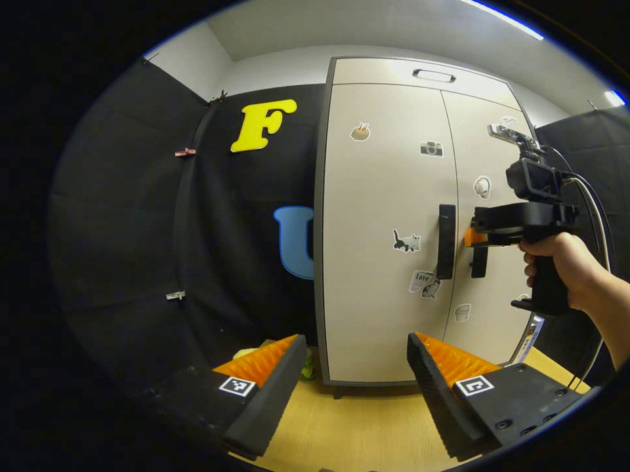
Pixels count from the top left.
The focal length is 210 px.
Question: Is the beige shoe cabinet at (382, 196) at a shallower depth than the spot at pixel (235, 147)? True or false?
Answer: true

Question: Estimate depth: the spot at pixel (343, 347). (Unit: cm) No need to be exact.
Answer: 40 cm.

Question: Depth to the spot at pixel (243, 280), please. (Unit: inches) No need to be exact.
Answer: Approximately 34 in.

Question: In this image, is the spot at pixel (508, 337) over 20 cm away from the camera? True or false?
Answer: true

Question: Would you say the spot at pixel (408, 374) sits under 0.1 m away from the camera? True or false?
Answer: false

